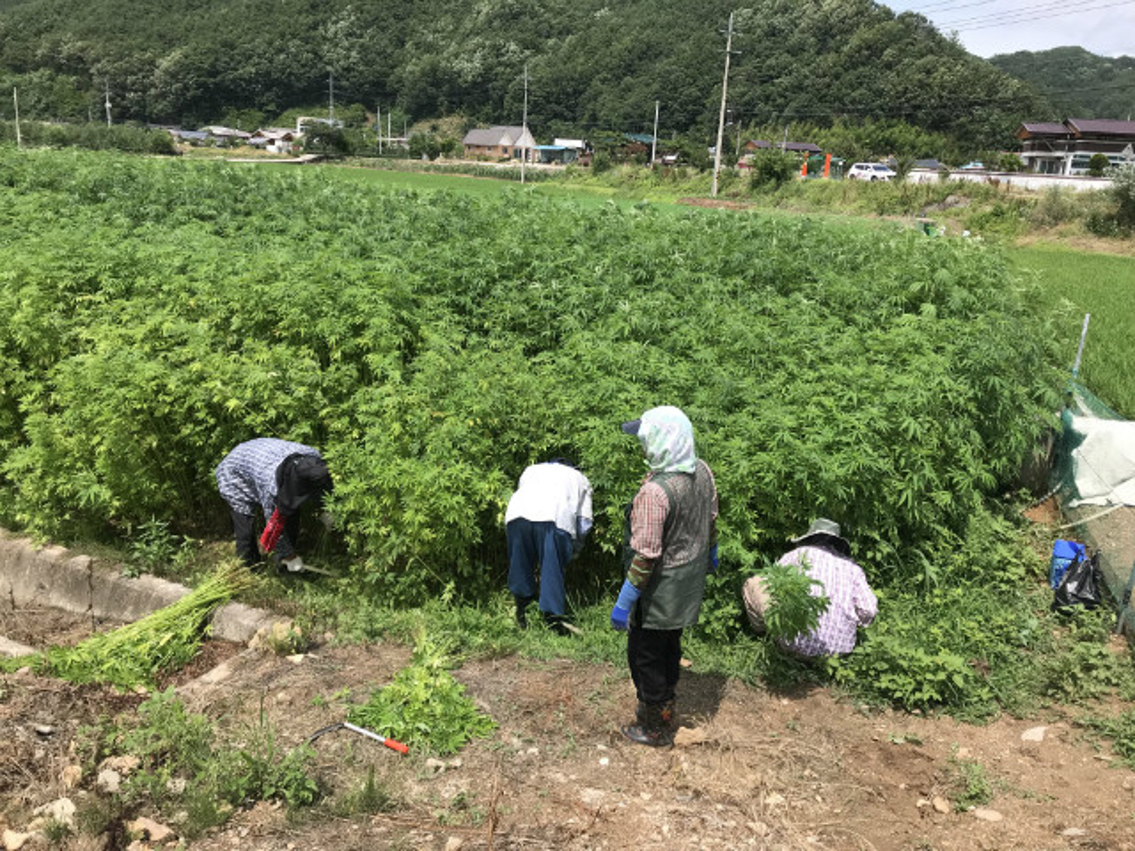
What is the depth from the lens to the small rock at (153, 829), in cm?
375.6
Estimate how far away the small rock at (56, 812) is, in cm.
380.6
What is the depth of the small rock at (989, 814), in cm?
399.6
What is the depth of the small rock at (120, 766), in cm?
415.6
